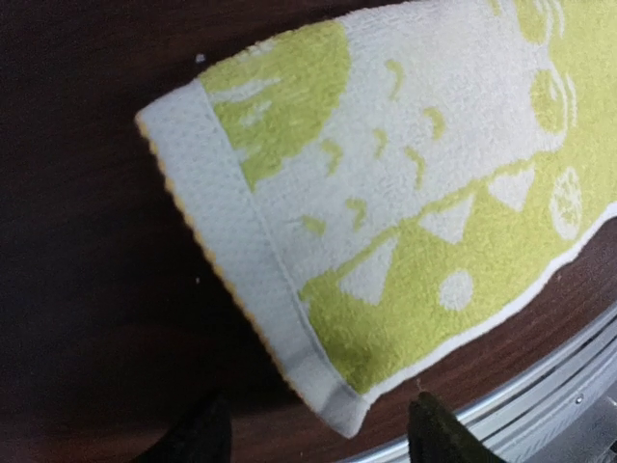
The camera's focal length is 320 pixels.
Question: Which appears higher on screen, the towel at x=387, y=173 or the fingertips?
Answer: the towel at x=387, y=173

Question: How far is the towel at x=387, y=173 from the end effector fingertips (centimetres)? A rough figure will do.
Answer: 7 centimetres

